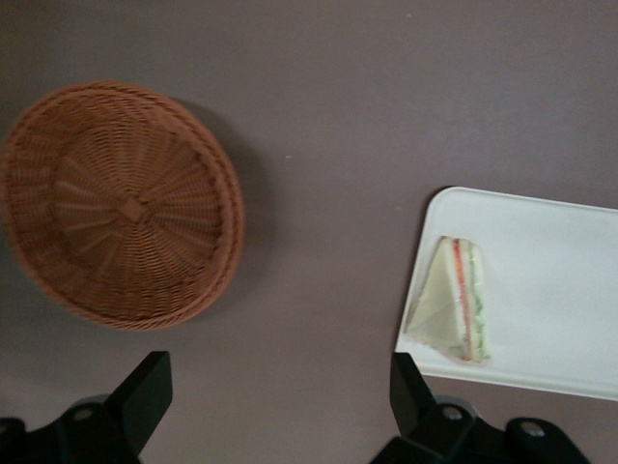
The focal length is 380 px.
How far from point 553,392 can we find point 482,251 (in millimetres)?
246

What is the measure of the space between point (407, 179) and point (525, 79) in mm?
169

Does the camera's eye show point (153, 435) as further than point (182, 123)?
Yes

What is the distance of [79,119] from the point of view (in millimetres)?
430

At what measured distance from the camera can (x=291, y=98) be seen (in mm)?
437

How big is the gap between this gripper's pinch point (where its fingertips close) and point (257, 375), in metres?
0.415

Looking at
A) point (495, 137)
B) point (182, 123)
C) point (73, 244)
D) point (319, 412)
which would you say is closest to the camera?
point (182, 123)

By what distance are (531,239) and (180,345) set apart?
1.625ft

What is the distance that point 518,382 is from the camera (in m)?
0.529

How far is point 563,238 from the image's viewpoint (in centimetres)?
47.0

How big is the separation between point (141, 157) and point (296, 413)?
0.419 metres

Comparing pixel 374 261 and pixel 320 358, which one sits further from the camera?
pixel 320 358

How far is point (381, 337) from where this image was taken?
0.521 m

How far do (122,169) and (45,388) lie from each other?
37.3cm

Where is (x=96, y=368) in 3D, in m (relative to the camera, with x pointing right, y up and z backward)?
(-0.320, -0.195, -0.552)

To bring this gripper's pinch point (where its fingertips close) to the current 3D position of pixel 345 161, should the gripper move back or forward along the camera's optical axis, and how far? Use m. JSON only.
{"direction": "forward", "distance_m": 0.291}

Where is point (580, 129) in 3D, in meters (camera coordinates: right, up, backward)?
(0.314, 0.126, -0.434)

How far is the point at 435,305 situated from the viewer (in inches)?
18.41

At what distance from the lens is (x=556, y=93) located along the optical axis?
1.393 feet

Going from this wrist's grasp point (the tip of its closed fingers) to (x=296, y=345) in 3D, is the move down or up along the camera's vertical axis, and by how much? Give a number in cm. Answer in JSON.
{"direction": "down", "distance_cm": 10.1}

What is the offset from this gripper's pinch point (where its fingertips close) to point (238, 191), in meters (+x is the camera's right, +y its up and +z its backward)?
(-0.069, 0.102, -0.251)

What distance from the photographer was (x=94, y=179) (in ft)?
1.505

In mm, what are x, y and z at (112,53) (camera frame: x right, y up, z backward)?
(-230, 212, -430)

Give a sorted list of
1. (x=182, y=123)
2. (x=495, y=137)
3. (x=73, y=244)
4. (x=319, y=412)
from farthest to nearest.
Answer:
(x=319, y=412) → (x=73, y=244) → (x=495, y=137) → (x=182, y=123)

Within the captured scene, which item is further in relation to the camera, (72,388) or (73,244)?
(72,388)

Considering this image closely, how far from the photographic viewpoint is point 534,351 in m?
0.515

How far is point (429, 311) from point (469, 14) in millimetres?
348
